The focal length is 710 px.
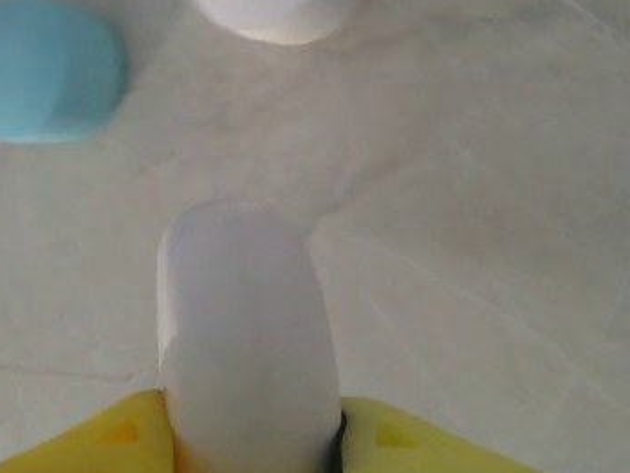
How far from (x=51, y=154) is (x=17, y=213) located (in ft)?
0.084

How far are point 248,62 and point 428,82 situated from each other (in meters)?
0.048

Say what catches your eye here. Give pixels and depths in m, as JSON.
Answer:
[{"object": "white pebble-shaped plastic case", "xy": [242, 333], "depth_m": 0.079}, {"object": "pale marbled worktop", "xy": [616, 98], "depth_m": 0.133}]

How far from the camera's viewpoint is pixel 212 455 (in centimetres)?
7.9

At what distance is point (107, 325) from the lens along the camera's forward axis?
0.204 metres

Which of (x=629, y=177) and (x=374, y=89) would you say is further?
(x=374, y=89)

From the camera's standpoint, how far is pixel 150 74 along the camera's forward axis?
0.192 meters

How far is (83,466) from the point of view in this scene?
73 mm

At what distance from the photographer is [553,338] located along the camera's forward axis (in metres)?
0.141

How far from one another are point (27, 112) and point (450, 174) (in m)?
0.113

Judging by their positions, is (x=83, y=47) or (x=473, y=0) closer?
(x=473, y=0)

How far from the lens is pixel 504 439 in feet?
0.482

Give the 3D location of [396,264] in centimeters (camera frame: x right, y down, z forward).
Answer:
(1.7, 0.6, 15.7)

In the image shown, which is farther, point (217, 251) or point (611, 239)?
point (611, 239)

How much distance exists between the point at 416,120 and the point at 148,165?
79 mm

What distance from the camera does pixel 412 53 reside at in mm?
152

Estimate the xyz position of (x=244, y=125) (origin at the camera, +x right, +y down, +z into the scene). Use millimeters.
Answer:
(-18, -28, 176)

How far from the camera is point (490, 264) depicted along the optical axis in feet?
0.481
